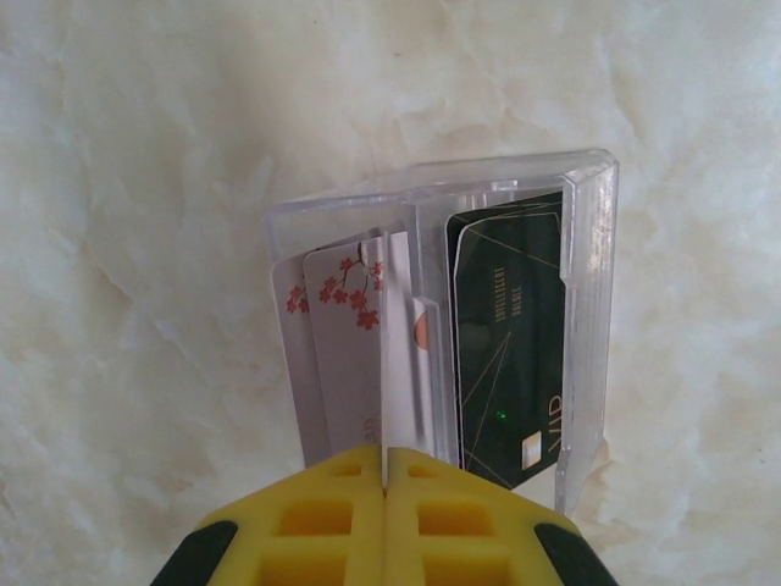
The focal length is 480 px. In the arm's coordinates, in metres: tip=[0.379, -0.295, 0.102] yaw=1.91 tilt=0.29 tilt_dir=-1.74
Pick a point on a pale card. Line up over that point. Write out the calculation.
Pale card: pixel (348, 379)
Going straight down, the gripper lands at: (419, 387)
Offset right in the picture ~ -0.018 m
Offset up in the picture ~ 0.004 m
Picture right, in the arm's axes = (cos(yaw), sin(yaw)) = (cos(1.91), sin(1.91)) = (-0.333, 0.943)
Picture up, in the arm's axes = (-sin(yaw), cos(yaw)) = (-0.943, -0.333)
Move = offset right * picture right + offset up * picture up = -0.018 * (-0.333, 0.943) + 0.004 * (-0.943, -0.333) = (0.002, -0.018) m
Target = tip + move = (0.379, -0.295) + (0.002, -0.018) = (0.381, -0.313) m
Length of the move = sqrt(0.002**2 + (-0.018)**2) = 0.018 m
Lined up before the move (within 0.02 m)? 0.018 < 0.02, so yes
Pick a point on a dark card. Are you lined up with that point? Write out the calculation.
Dark card: pixel (507, 366)
Going straight down, the gripper lands at: (419, 387)
Offset right in the picture ~ 0.022 m
Offset up in the picture ~ 0.004 m
Picture right, in the arm's axes = (cos(yaw), sin(yaw)) = (cos(1.91), sin(1.91)) = (-0.333, 0.943)
Picture up, in the arm's axes = (-sin(yaw), cos(yaw)) = (-0.943, -0.333)
Move = offset right * picture right + offset up * picture up = 0.022 * (-0.333, 0.943) + 0.004 * (-0.943, -0.333) = (-0.011, 0.019) m
Target = tip + move = (0.379, -0.295) + (-0.011, 0.019) = (0.368, -0.276) m
Length of the move = sqrt((-0.011)**2 + 0.019**2) = 0.022 m
Lined up (within 0.02 m)? 0.022 >= 0.02, so no
